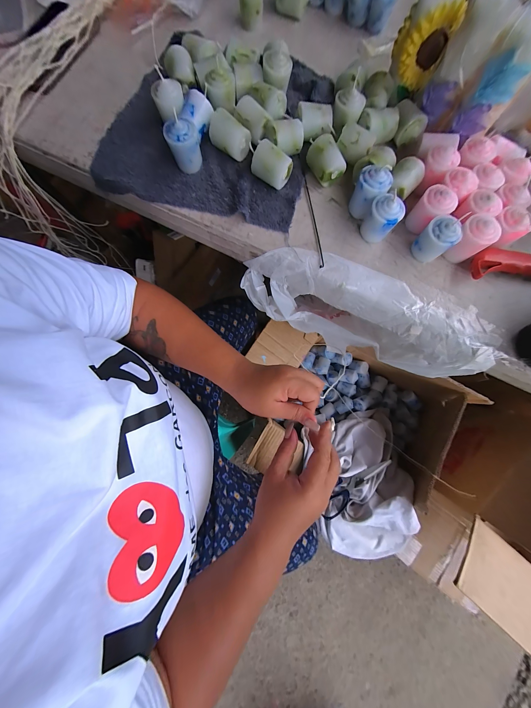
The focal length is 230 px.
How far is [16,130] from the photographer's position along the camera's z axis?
0.320 metres

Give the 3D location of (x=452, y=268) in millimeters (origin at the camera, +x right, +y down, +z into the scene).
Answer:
(237, -109, 288)

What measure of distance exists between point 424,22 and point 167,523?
1.931 feet

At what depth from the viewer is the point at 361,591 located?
884 mm

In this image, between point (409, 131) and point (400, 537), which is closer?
point (409, 131)

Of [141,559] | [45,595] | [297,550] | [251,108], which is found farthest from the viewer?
[297,550]

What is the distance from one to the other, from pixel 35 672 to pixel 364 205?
44.3 centimetres

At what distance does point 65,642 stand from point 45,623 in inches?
0.58

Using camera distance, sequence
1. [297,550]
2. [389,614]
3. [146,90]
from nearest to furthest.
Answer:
[146,90] → [297,550] → [389,614]

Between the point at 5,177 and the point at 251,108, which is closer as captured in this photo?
the point at 251,108

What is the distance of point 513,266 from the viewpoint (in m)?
0.270

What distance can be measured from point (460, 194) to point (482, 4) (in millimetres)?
173

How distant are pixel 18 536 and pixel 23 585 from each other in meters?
0.025

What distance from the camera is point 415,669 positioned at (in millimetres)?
844

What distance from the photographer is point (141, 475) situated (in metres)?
0.192

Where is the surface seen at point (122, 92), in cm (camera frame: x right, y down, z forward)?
(-21.6, -39.3, 34.1)

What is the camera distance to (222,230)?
0.299m

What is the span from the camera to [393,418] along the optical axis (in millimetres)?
615

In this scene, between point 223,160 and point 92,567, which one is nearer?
point 92,567

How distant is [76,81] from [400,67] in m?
0.458

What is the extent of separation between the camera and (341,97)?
0.953 ft

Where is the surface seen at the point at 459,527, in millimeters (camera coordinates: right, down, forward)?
(547, 487, 638)

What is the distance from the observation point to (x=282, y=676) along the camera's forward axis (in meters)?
0.813
